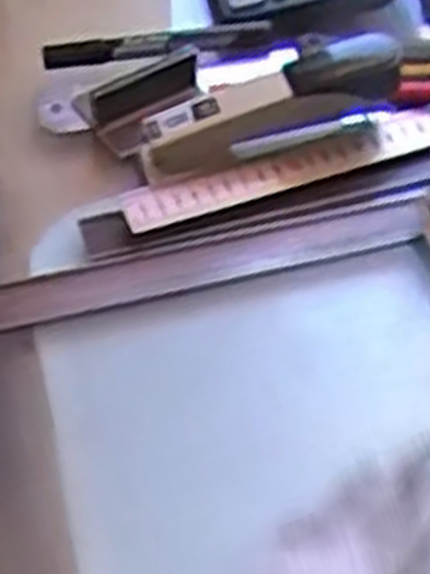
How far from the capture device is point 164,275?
1.980 feet

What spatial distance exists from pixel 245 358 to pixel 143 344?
0.054 metres

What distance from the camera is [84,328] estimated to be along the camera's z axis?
1.910ft

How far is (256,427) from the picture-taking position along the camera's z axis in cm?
54.4

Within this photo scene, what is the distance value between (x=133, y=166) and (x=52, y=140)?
0.187 ft

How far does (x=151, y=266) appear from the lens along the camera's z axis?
605 mm

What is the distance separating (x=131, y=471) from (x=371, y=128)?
259mm

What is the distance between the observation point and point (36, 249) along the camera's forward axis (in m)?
0.621

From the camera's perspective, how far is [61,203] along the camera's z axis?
64.9cm

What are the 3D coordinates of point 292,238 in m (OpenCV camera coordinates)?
(0.043, -0.027, 0.627)

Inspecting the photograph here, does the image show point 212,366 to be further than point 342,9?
No

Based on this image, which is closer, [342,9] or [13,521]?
[13,521]

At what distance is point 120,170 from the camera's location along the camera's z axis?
25.93 inches

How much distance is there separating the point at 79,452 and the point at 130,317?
85 mm

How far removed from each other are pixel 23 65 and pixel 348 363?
0.294 m

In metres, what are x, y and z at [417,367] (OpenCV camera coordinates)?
(0.104, 0.042, 0.571)

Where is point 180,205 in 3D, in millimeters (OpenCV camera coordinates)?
(-19, -45, 623)

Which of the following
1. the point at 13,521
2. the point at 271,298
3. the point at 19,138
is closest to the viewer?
the point at 13,521

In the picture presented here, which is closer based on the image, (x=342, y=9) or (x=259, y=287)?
(x=259, y=287)

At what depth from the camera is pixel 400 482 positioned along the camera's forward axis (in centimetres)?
45.6

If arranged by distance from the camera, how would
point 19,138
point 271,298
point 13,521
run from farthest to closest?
point 19,138, point 271,298, point 13,521

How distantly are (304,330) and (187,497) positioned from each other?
4.69 inches

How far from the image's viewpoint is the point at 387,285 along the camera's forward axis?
0.607 meters
